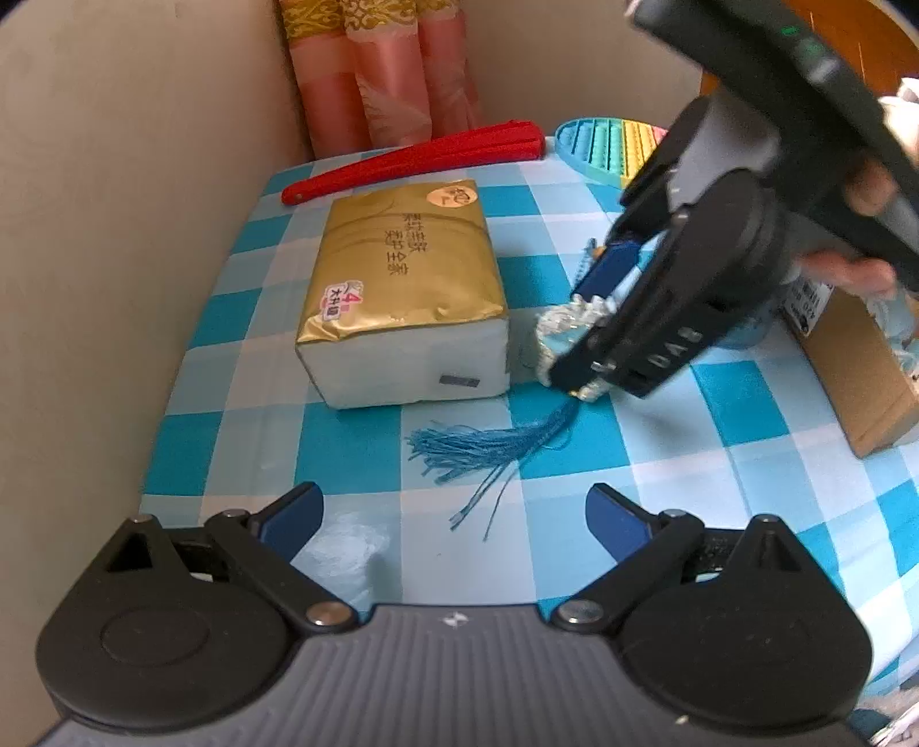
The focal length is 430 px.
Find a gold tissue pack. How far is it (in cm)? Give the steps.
Pixel: (401, 270)
Edges: (304, 302), (501, 286)
Span in pixels = sqrt((501 - 304)**2 + (302 - 286)**2) = 198 px
True span ~ 9.3 cm
Distance from the camera = focal length * true span / span in pixels = 430 * 9.3 / 198 = 20.2 cm
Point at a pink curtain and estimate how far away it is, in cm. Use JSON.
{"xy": [378, 75], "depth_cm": 41.7}
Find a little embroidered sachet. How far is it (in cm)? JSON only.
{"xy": [560, 331], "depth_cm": 20.9}
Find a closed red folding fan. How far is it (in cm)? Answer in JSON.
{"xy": [419, 158], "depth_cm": 38.3}
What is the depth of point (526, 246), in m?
0.305
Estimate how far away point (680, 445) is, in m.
0.199
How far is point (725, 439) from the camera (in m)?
0.197
